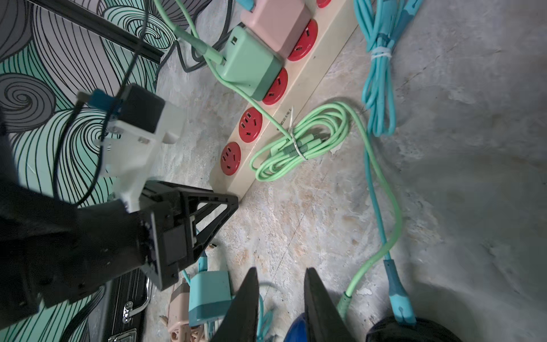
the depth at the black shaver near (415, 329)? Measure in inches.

approximately 4.1 inches

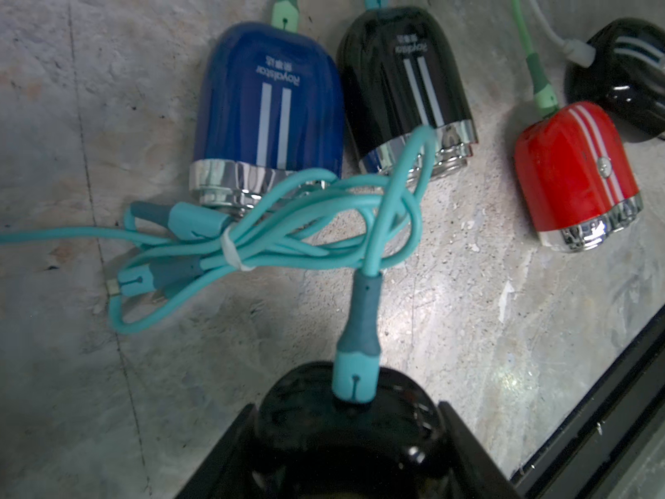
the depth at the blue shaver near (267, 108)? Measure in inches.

approximately 4.1 inches

